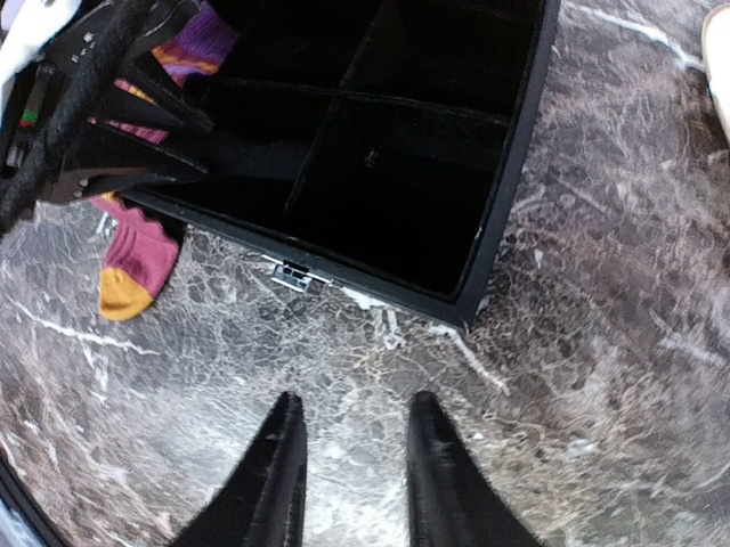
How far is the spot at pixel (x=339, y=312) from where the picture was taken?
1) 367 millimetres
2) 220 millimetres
2
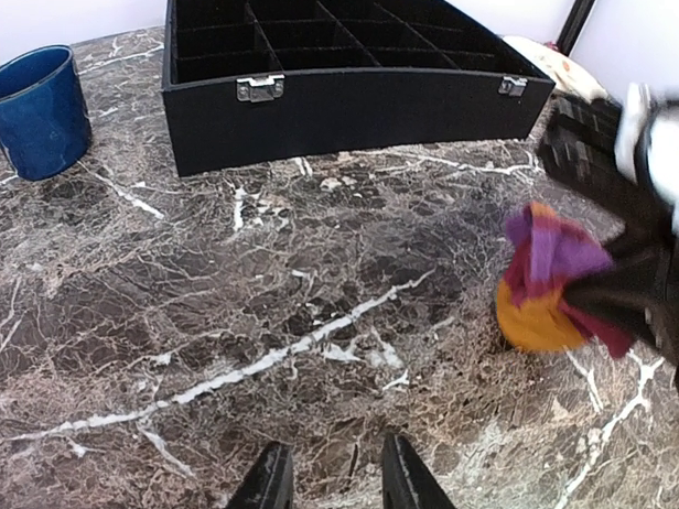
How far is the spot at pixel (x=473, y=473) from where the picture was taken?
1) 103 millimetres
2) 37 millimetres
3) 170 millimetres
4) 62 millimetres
3
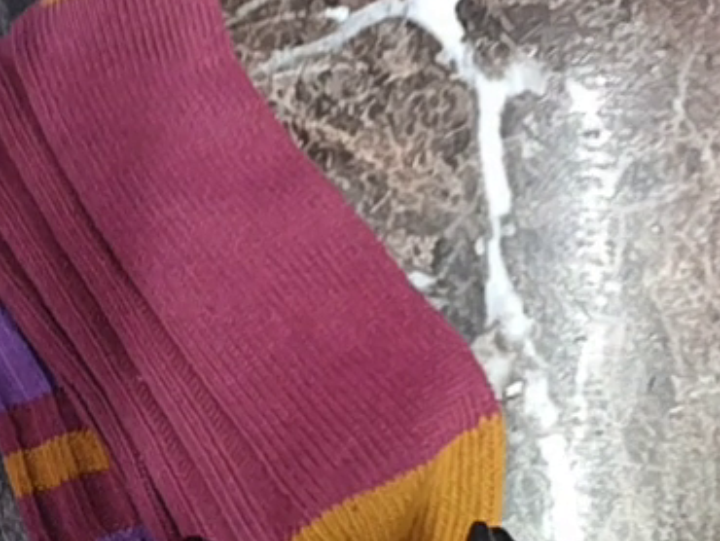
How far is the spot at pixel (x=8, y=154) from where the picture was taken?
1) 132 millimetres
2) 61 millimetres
1
